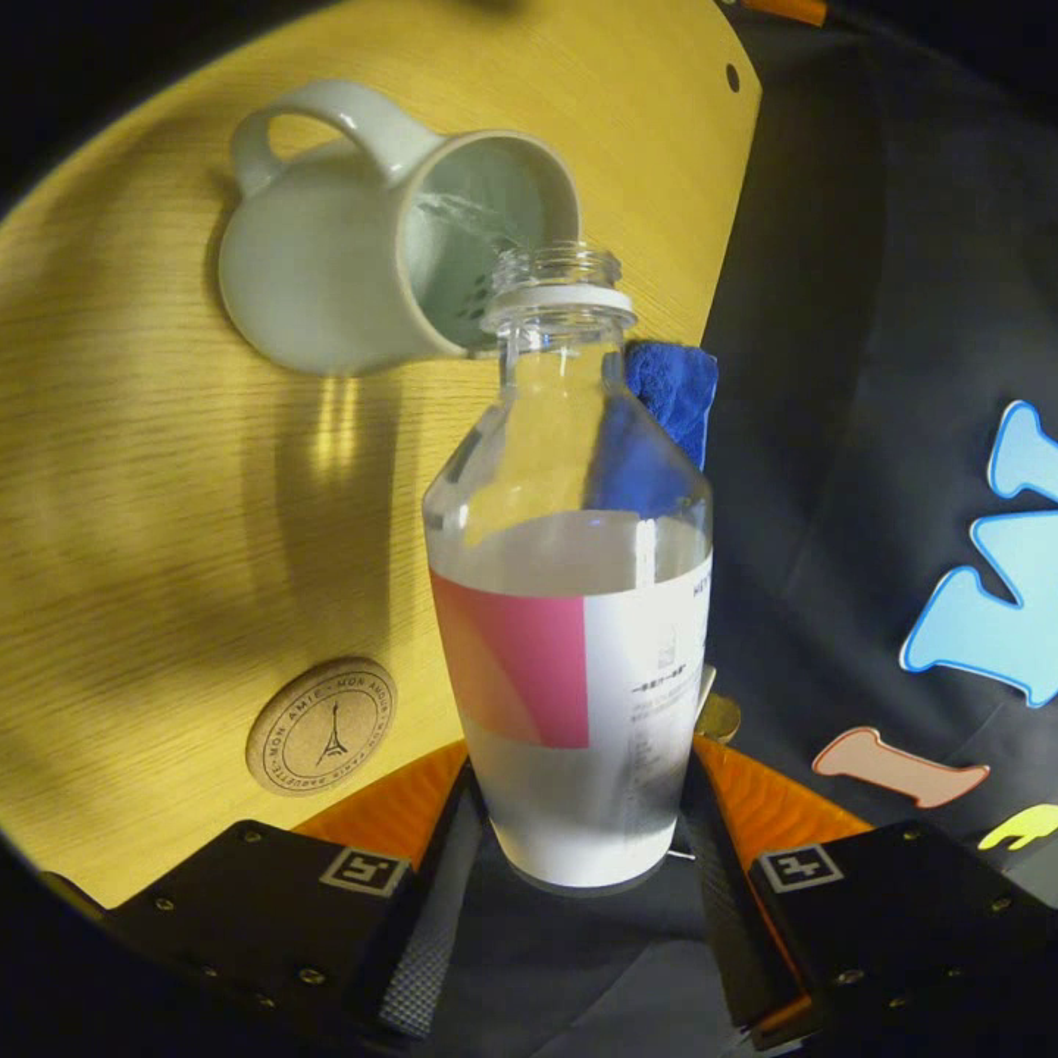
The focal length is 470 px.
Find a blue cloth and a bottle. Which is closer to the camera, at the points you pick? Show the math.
Blue cloth: pixel (670, 372), depth ≈ 34.7 cm
Bottle: pixel (566, 509), depth ≈ 7.1 cm
Depths: 7.1 < 34.7
Closer: bottle
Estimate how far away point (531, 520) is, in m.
0.07
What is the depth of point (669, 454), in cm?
8.0
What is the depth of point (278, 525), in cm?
15.4
